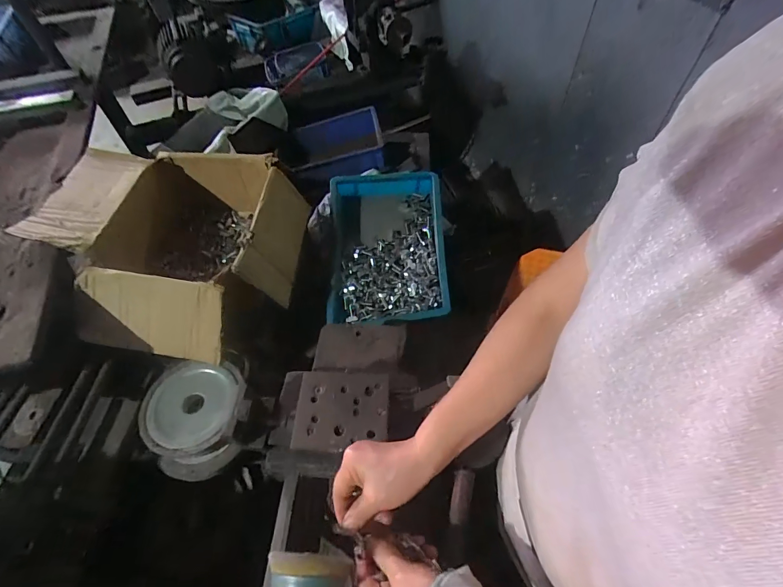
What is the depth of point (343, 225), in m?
0.80
